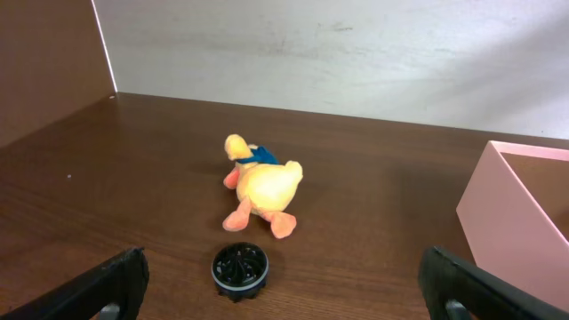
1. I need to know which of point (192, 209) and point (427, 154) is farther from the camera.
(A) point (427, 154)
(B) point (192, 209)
A
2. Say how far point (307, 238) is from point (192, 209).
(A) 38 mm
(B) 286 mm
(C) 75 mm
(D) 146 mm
D
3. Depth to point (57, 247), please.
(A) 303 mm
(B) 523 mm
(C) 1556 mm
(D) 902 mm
A
